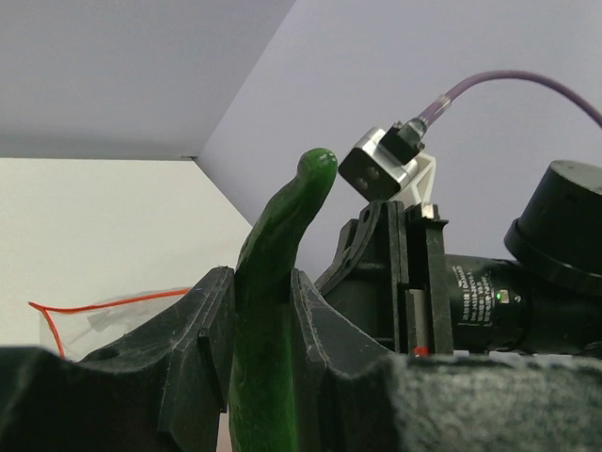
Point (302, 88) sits 78.5 centimeters from the camera.
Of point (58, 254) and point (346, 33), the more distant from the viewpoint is point (346, 33).
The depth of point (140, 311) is 49.6 centimeters.
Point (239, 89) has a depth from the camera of 85.5 centimeters.
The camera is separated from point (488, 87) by 64.5 centimeters.
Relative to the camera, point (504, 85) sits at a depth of 63.5 centimeters.
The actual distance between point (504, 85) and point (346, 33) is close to 28.0 centimeters.
